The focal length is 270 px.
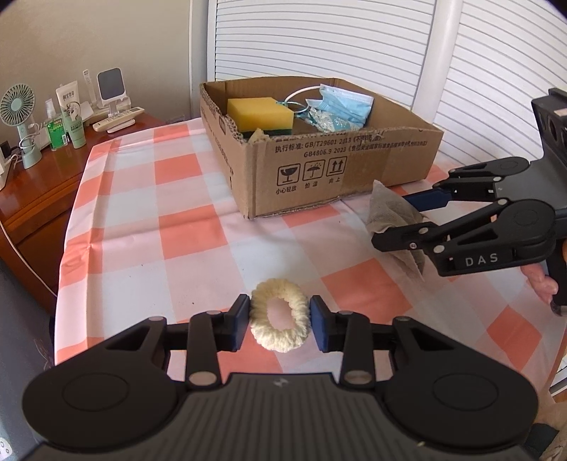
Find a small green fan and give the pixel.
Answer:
[20,117]

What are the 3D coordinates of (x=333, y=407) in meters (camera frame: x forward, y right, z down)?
(0.048, 0.012, 0.037)

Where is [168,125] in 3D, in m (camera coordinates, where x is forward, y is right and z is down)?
(0.373, -0.180, -0.179)

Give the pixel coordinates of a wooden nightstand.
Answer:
(39, 192)

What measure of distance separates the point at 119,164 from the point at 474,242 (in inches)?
14.73

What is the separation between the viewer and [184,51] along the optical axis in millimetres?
724

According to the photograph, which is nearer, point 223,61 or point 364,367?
point 364,367

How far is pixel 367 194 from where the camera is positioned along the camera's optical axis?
0.275 meters

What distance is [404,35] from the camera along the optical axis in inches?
14.80

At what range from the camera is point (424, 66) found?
0.366 metres

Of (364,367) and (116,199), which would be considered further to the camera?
(116,199)

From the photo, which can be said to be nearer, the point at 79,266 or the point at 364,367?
the point at 364,367

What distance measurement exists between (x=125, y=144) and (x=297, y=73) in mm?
492

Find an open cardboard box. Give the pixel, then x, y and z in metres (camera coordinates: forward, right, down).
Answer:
[337,177], at (0.237, 0.053, -0.055)

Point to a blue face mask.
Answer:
[346,103]

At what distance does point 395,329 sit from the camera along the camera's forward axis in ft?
0.273

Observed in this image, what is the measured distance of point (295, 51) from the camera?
1.874 feet

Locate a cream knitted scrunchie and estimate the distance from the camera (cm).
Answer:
[279,314], 14.9 cm

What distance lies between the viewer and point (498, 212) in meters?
0.126

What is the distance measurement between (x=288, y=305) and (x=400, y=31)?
56.6 centimetres

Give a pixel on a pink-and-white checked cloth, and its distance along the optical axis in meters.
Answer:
(184,227), 0.221 meters

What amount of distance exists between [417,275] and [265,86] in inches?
13.88

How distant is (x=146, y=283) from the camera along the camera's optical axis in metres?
0.179
